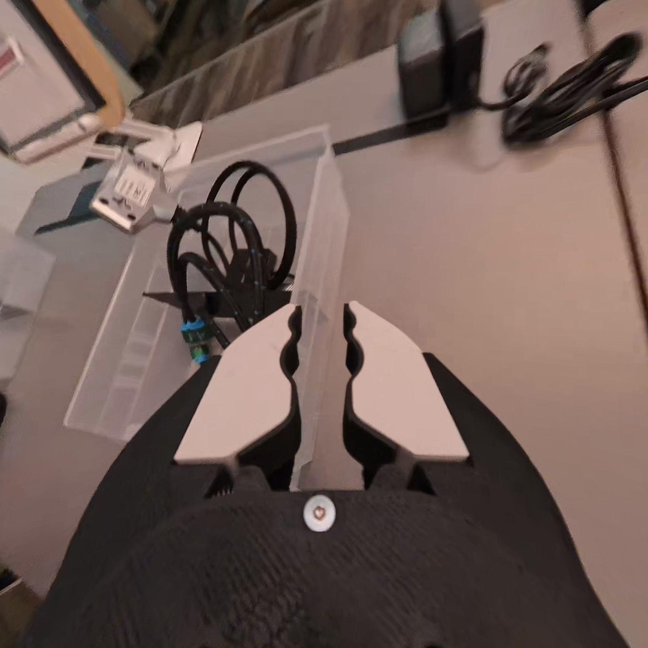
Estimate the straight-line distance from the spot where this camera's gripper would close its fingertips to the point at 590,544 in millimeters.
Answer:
218

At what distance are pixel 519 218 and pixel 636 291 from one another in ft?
0.326

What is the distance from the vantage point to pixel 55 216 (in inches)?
26.64

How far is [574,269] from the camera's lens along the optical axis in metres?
0.215

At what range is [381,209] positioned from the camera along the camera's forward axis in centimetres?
30.6

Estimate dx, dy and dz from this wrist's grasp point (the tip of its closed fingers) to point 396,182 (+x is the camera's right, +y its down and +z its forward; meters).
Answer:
(0.083, -0.154, 0.164)

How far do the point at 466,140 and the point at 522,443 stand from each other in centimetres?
29.9

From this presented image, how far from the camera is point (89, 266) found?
52.8 cm

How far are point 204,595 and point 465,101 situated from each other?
412 millimetres

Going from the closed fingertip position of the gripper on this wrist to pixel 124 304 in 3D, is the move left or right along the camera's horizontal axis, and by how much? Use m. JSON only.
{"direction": "left", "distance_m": 0.203}

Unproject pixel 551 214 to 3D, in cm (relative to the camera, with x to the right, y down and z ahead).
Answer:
(19.6, -9.4, 23.5)

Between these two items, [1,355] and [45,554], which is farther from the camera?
[1,355]

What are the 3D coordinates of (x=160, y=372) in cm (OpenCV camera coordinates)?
(-18.6, 5.6, 31.1)

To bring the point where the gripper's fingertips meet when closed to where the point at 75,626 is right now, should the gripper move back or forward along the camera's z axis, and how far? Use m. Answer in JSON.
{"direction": "back", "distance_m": 0.106}

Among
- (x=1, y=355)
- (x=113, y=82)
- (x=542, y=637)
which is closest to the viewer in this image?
(x=542, y=637)

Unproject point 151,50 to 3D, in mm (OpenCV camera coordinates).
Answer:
(-1710, -2715, 2698)

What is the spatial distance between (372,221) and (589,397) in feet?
0.789

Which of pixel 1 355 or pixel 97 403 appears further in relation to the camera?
pixel 1 355

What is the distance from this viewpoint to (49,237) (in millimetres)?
652

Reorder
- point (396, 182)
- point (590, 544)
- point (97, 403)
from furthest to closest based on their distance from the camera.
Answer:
point (396, 182)
point (97, 403)
point (590, 544)

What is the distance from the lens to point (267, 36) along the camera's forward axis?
213.2cm

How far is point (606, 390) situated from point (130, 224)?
409 mm

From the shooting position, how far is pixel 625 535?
0.161 meters

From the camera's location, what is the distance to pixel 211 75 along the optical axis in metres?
2.320

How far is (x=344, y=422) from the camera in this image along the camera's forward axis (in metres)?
0.080

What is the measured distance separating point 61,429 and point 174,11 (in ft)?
15.642

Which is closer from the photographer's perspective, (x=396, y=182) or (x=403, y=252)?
(x=403, y=252)
